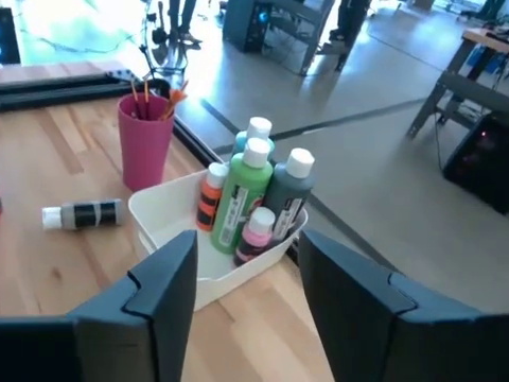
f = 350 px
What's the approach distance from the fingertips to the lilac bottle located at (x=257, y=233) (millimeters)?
254 millimeters
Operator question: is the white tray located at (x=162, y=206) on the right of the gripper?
no
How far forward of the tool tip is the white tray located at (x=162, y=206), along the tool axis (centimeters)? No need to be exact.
32 centimeters
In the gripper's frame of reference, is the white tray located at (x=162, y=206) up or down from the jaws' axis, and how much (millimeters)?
124 millimeters down
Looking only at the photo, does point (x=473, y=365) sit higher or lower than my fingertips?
lower
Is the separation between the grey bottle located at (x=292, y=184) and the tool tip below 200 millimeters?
no
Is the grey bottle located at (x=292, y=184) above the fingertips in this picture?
yes
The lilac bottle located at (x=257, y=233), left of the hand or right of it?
right
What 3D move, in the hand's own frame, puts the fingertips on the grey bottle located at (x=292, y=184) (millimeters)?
65 millimeters to the right, 74 millimeters down, 263 millimeters forward
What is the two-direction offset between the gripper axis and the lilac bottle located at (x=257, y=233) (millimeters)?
28 millimeters to the right, 131 millimeters down
